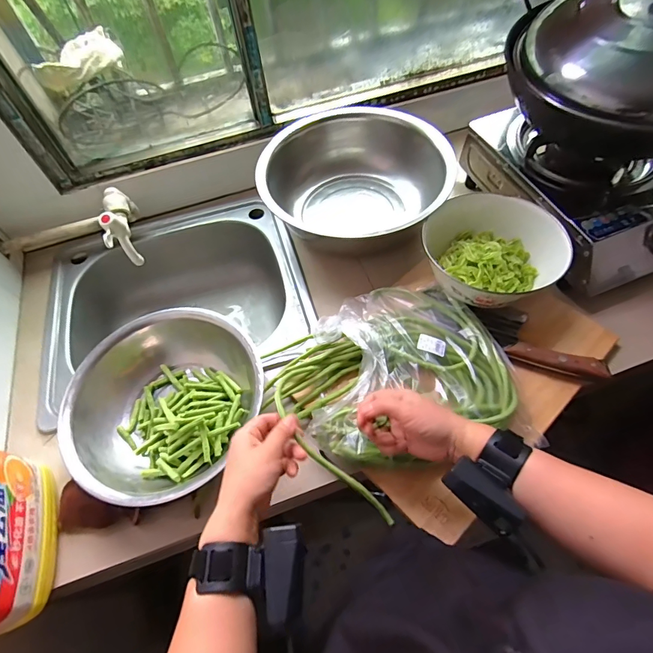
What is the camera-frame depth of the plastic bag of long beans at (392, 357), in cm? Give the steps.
Opposite edges: (265, 393), (510, 362)
Physical size across the view ≈ 34.4 cm
Size in the image = √((510 - 265)² + (393 - 362)²) = 247 px
Focal length ≈ 390 px
Distance = focal length · physical size / size in the image = 390 · 34.4 / 247 = 54.3 cm
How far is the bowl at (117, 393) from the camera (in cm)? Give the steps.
Opposite edges: (59, 408), (261, 407)
Physical size across the view ≈ 27.2 cm
Size in the image = √((261 - 59)² + (408 - 407)²) = 202 px
Distance = focal length · physical size / size in the image = 390 · 27.2 / 202 = 52.5 cm
